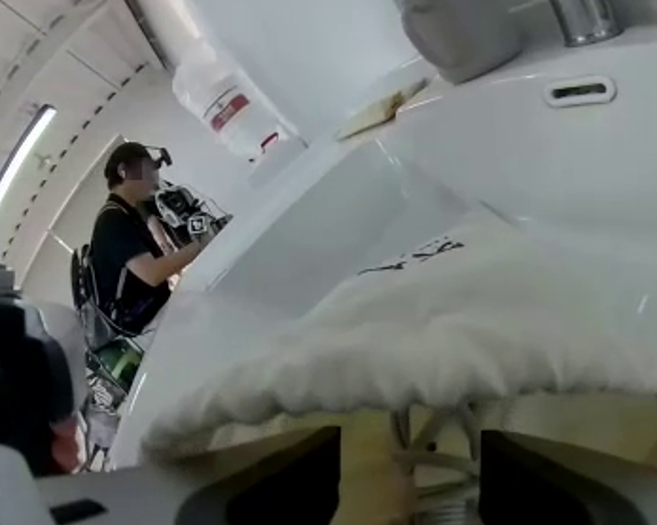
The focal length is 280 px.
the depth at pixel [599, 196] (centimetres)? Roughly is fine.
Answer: Close to 15 centimetres.
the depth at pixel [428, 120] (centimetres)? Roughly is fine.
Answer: I'd say 29 centimetres.
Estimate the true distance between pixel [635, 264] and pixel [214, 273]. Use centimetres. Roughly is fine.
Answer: Best guess: 47 centimetres.
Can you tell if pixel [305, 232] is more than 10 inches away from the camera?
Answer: Yes.
